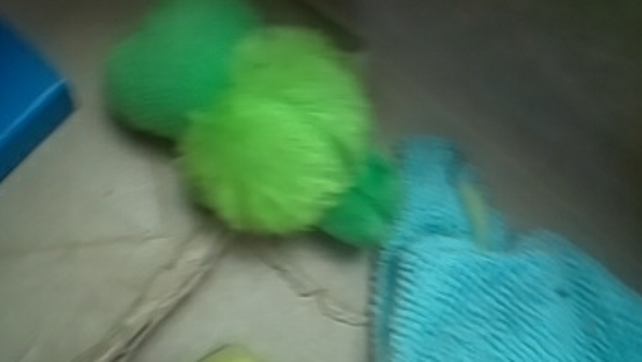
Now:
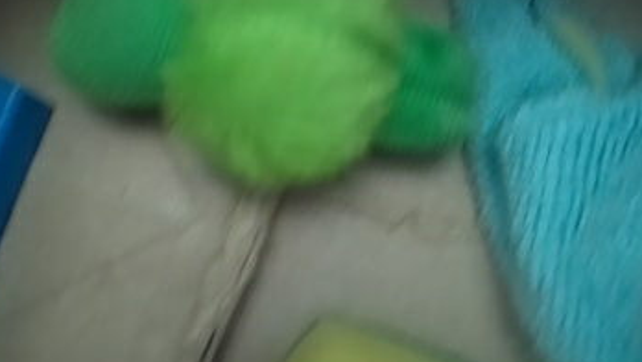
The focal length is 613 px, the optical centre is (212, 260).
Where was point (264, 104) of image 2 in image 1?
[256, 165]
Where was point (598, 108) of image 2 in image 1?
[477, 255]
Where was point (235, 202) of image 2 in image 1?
[195, 232]
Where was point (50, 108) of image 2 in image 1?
[74, 106]
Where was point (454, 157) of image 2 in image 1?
[366, 258]
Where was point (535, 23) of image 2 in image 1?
[450, 184]
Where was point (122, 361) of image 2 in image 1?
[57, 327]
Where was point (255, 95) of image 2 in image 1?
[252, 156]
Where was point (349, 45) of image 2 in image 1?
[328, 147]
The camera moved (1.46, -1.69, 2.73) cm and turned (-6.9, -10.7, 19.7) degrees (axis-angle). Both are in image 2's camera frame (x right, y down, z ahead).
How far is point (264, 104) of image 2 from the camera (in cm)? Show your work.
In image 1: (256, 165)
Lens distortion: small
With the camera's turn undone = (256, 165) rotated by (6.9, 10.7, -19.7) degrees = (325, 55)
Shift in x = 325 - 264 = 61 px
Pixels from centre = 325 - 212 = 113 px
Depth = (focal length × move right - pixels from centre × move ahead) / shift = (613 × 1.46 - 113 × 2.73) / 61 = (894.98 - 308.49) / 61 = 586.49 / 61 = 9.6 cm
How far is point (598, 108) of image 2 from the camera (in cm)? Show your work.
In image 1: (477, 255)
Lens distortion: too large to triangulate
Estimated depth ≈ 10.3 cm
